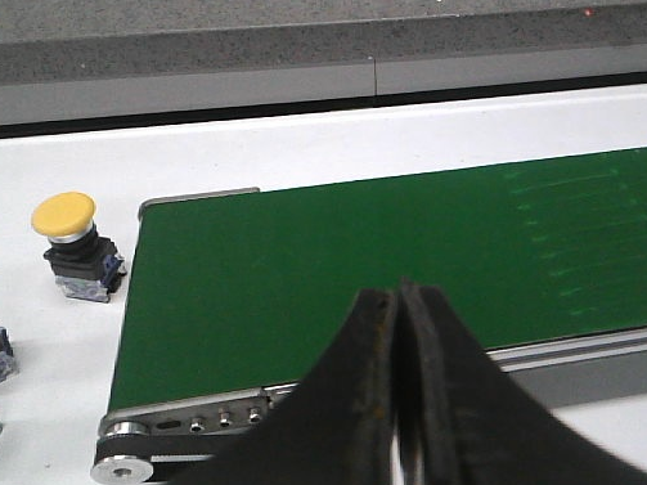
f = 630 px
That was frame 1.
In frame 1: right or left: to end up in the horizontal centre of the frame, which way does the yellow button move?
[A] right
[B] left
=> [A]
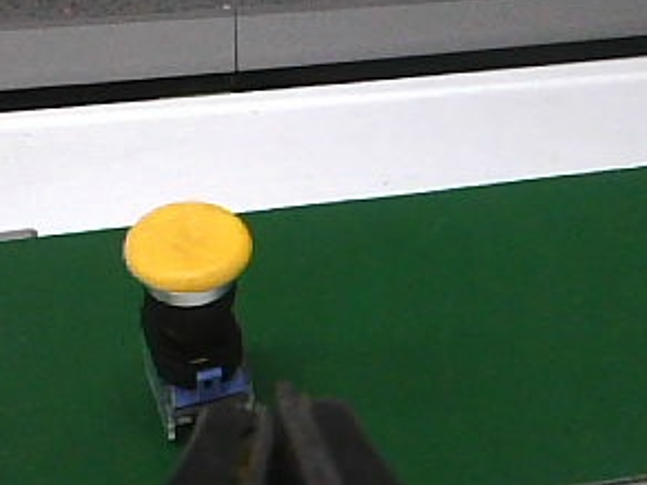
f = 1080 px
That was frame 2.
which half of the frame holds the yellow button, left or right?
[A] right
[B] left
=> [B]
